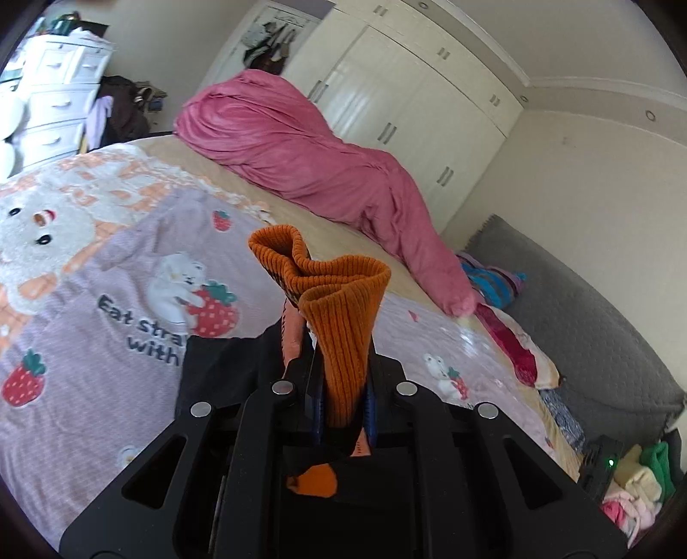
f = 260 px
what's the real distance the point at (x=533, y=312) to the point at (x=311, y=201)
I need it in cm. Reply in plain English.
Best guess: 144 centimetres.
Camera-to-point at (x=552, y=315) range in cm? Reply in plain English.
Approximately 120 centimetres.
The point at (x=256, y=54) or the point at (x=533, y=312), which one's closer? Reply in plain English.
The point at (x=533, y=312).
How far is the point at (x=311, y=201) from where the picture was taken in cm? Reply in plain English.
109 centimetres.
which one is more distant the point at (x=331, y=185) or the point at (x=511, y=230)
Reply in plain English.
The point at (x=511, y=230) is the more distant one.
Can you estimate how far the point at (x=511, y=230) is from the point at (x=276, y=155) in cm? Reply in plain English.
roughly 188 centimetres
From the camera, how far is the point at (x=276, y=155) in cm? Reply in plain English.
Roughly 94 centimetres from the viewpoint.
